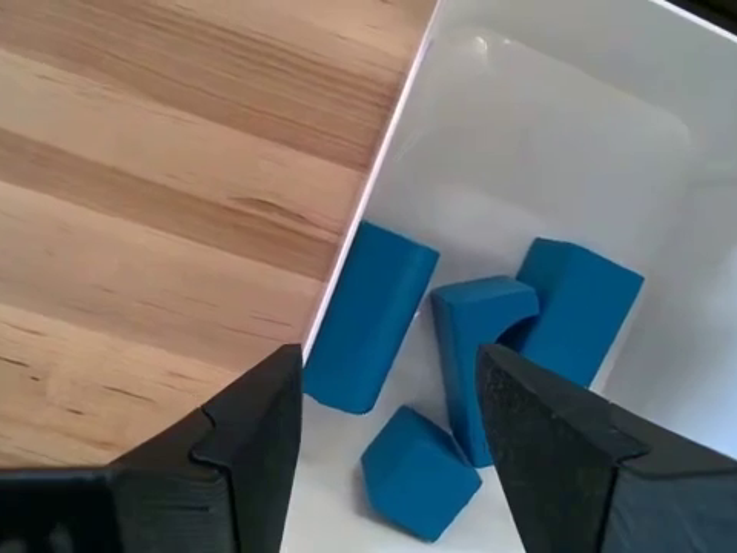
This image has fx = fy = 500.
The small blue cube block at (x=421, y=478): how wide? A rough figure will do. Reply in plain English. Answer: The breadth of the small blue cube block at (x=421, y=478) is about 40 mm.
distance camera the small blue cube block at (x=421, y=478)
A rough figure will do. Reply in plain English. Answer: The small blue cube block at (x=421, y=478) is at a depth of 174 mm.
